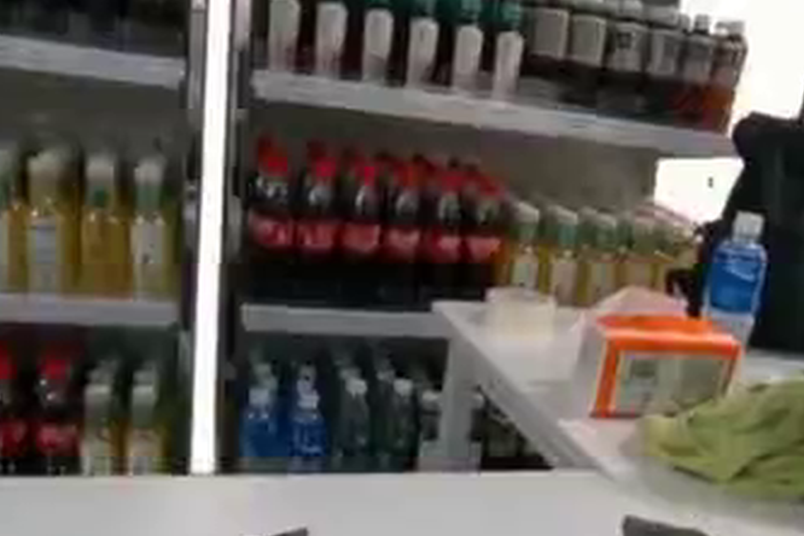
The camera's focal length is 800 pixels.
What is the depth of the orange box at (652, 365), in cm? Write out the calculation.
Actual size ≈ 16.2 cm
Edge pixels: (575, 365), (735, 365)
Apparent size = 735 − 575 = 160 px
Distance from the camera = focal length × actual size / apparent size = 800 × 16.2 / 160 = 81.0 cm
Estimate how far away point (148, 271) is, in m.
1.229
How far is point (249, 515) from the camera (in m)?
0.523
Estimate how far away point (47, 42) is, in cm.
110.5
